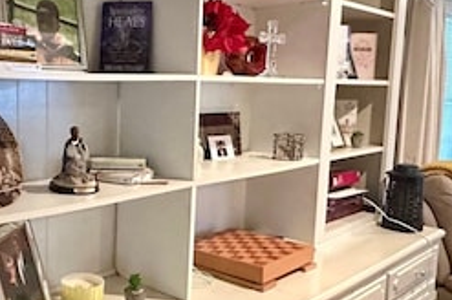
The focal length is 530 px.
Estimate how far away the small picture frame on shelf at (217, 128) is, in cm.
192.8
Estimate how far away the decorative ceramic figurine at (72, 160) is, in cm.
129.6
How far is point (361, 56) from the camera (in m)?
2.275
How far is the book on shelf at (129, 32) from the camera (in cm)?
149.7
